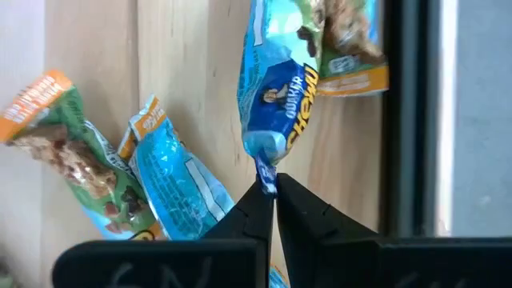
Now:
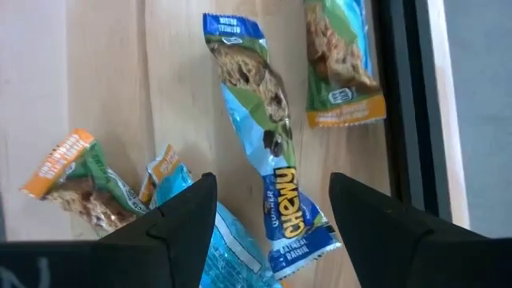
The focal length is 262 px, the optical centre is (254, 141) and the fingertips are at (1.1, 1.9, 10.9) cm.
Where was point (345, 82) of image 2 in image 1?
[349, 49]
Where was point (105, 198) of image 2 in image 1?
[80, 149]
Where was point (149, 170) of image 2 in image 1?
[131, 124]
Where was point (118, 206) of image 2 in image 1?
[95, 160]
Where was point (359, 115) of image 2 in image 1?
[359, 86]
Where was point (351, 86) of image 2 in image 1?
[355, 54]
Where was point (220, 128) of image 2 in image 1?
[211, 89]
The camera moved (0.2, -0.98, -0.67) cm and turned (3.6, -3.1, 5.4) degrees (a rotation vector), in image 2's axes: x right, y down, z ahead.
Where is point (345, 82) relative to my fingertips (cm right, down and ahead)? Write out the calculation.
Match in image 1: (349, 49)
Lens distortion: small
With the camera's turn undone = (349, 49) rotated by (-3.6, 3.1, -5.4) degrees = (355, 56)
Disparity in y = 56 - 82 = -26 px
Pixels from centre = 56 - 141 = -85 px
Depth = (focal length × move down - pixels from centre × move ahead) / disparity = (262 × (-0.98) - (-85) × (-0.67)) / (-26) = (-256.76 - 56.95) / (-26) = -313.71 / (-26) = 12.1 cm
Right of the camera = (x - centre x) × depth / focal length = (345 - 254) × 12.1 / 262 = 4.2 cm
Down from the camera = (y - centre y) × depth / focal length = (82 - 141) × 12.1 / 262 = -2.7 cm
From the fingertips = (right, down, depth) - fingertips = (4.2, -2.7, 12.1) - (1.1, 1.9, 10.9) = (3.1, -4.6, 1.2) cm
Between the fingers? no
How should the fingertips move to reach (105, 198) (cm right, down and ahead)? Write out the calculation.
Match in image 1: (80, 149)
Lens distortion: small
With the camera's turn undone = (80, 149) rotated by (-3.6, 3.1, -5.4) degrees = (101, 180)
Disparity in y = 180 - 198 = -18 px
Pixels from centre = 180 - 141 = 39 px
Depth = (focal length × move down - pixels from centre × move ahead) / disparity = (262 × (-0.98) - 39 × (-0.67)) / (-18) = (-256.76 - (-26.13)) / (-18) = -230.63 / (-18) = 12.8 cm
Right of the camera = (x - centre x) × depth / focal length = (105 - 254) × 12.8 / 262 = -7.3 cm
Down from the camera = (y - centre y) × depth / focal length = (198 - 141) × 12.8 / 262 = 2.8 cm
From the fingertips = (right, down, depth) - fingertips = (-7.3, 2.8, 12.8) - (1.1, 1.9, 10.9) = (-8.4, 0.9, 1.9) cm
Between the fingers? no
